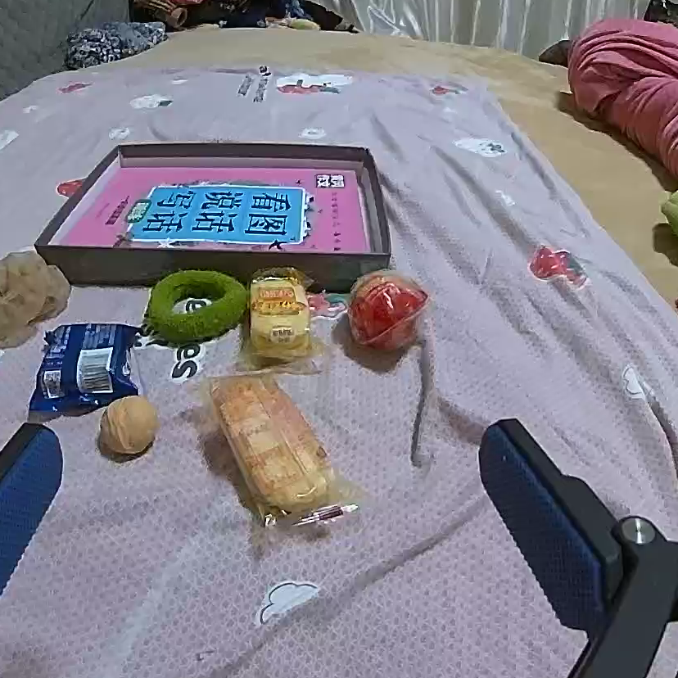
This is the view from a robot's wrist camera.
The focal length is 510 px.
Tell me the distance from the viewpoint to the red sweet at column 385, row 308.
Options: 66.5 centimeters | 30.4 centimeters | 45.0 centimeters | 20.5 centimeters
30.4 centimeters
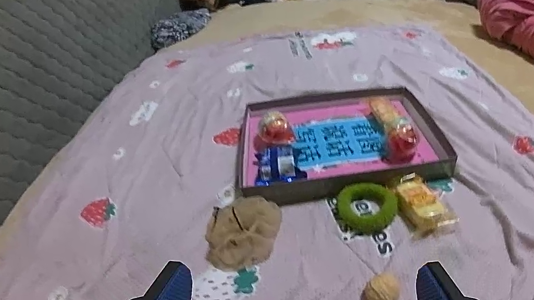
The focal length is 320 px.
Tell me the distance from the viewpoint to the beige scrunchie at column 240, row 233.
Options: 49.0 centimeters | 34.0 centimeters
34.0 centimeters
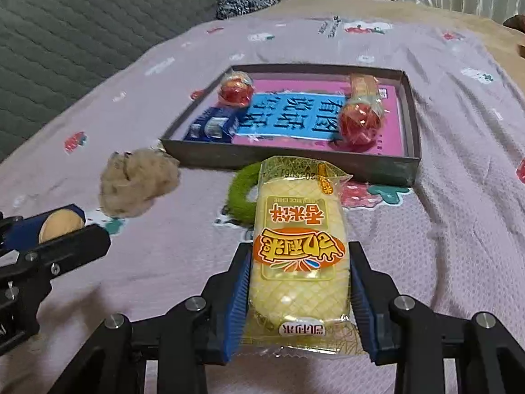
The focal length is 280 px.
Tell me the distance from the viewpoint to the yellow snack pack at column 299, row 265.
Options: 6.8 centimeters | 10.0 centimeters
10.0 centimeters
